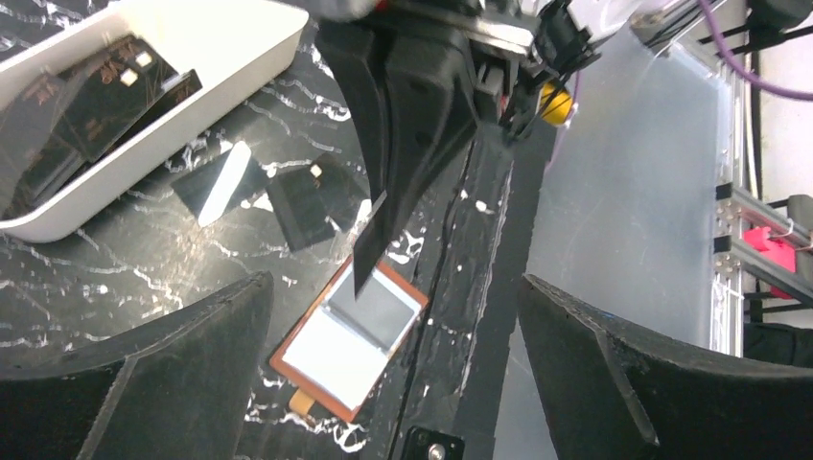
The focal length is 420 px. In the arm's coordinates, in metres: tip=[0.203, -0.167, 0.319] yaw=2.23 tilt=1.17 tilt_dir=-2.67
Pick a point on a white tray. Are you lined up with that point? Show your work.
White tray: pixel (229, 38)
Where the gripper would land if it went straight down: (273, 319)
Error right in the image: about -0.072 m
Error up in the image: about 0.299 m
Image right, in the arm's axes = (cos(yaw), sin(yaw)) = (cos(2.23), sin(2.23)) = (-0.612, 0.790)
Image up, in the arm's axes = (-sin(yaw), cos(yaw)) = (-0.790, -0.612)
Move = error right * image right + error up * image up = -0.072 * (-0.612, 0.790) + 0.299 * (-0.790, -0.612) = (-0.192, -0.240) m
Goal = tip + move = (0.203, -0.167) + (-0.192, -0.240) = (0.011, -0.407) m
Length of the move = sqrt((-0.192)^2 + (-0.240)^2) = 0.307 m
Lined up (within 0.02 m)? 0.307 >= 0.02, so no
